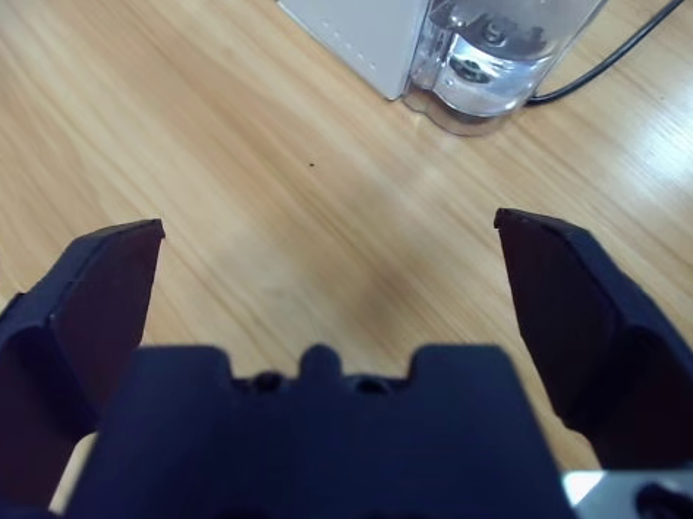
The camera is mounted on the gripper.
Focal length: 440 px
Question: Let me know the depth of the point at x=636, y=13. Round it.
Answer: 34 cm, roughly.

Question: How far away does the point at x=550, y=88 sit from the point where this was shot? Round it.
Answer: Around 32 cm.

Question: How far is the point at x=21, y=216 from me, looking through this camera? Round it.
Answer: About 27 cm from the camera.

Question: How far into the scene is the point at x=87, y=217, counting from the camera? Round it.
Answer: About 27 cm.

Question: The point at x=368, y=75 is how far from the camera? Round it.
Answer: It's roughly 30 cm from the lens.

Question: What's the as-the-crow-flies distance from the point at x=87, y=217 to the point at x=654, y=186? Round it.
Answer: The distance is about 38 cm.

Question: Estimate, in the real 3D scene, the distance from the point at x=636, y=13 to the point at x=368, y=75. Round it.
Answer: I'd say 22 cm.

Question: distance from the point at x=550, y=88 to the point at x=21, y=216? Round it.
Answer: They're about 38 cm apart.

